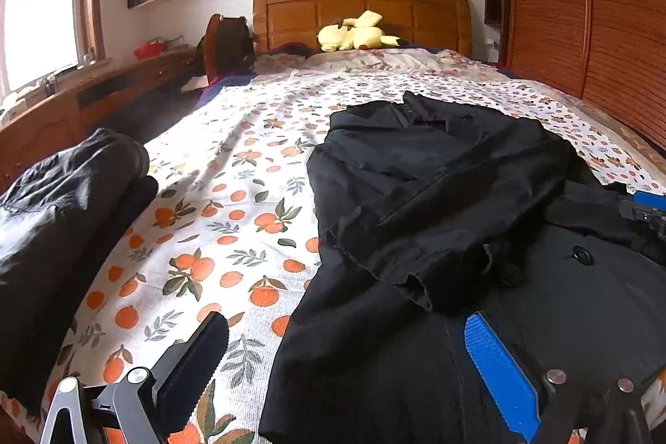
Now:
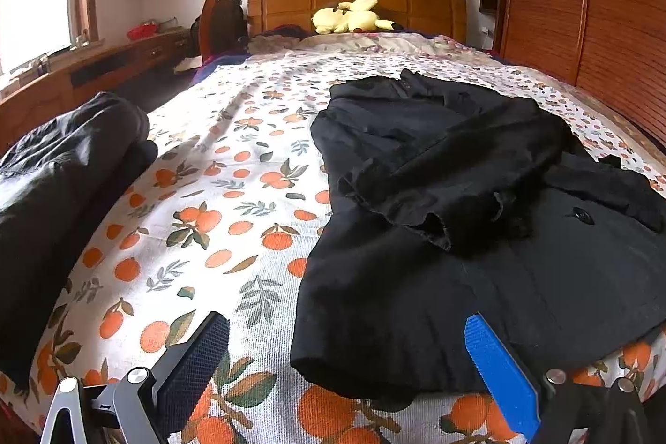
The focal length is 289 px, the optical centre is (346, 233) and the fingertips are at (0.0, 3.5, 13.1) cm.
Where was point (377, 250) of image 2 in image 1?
[359, 312]
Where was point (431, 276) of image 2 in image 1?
[412, 337]
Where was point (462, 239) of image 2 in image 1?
[445, 299]
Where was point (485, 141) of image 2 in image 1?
[485, 174]
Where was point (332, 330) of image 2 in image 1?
[301, 405]
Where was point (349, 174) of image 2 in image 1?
[336, 226]
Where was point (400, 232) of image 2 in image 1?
[384, 290]
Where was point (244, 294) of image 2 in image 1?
[229, 354]
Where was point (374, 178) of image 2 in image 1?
[361, 230]
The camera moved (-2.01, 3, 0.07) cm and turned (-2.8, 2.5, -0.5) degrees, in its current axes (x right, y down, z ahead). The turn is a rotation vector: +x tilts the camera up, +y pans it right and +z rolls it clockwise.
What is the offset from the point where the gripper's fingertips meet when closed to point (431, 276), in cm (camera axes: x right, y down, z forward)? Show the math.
Same point in image 1: (412, 337)
Lens distortion: too large to triangulate
Depth ~ 16.4 cm
Right of the camera ~ 5.0 cm
Down from the camera ~ 2.5 cm
From the fingertips = (right, down, depth) - fingertips = (5.0, 2.5, 16.4) - (0.0, 3.5, 13.1) = (5.0, -1.0, 3.3) cm
Between the fingers? no
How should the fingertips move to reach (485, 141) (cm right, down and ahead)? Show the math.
Same point in image 1: (485, 174)
Lens distortion: too large to triangulate
Depth ~ 28.9 cm
Right of the camera ~ 15.7 cm
Down from the camera ~ -10.4 cm
From the fingertips = (right, down, depth) - fingertips = (15.7, -10.4, 28.9) - (0.0, 3.5, 13.1) = (15.7, -13.9, 15.8) cm
Between the fingers? no
